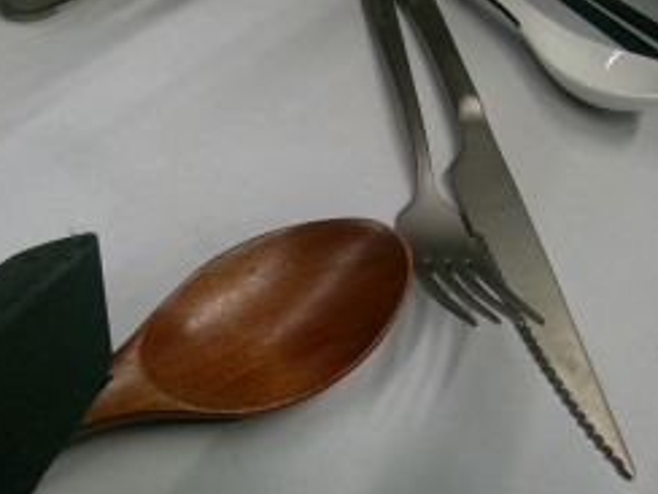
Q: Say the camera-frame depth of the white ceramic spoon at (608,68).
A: Relative to the camera, the white ceramic spoon at (608,68) sits at a depth of 0.220 metres.
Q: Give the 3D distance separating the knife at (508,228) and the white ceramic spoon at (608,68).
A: The knife at (508,228) and the white ceramic spoon at (608,68) are 0.096 metres apart.
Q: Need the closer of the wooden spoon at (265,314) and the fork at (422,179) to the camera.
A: Comparing the wooden spoon at (265,314) and the fork at (422,179), the smaller distance from the camera belongs to the wooden spoon.
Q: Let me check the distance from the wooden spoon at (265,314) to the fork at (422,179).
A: The wooden spoon at (265,314) and the fork at (422,179) sit about 0.073 metres from each other.
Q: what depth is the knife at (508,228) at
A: The image puts the knife at (508,228) at a depth of 0.174 metres.
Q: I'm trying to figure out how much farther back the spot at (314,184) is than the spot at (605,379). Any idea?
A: Relative to the spot at (605,379), the spot at (314,184) is further back by 0.027 metres.
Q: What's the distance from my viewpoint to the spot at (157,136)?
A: The camera is separated from the spot at (157,136) by 0.182 metres.
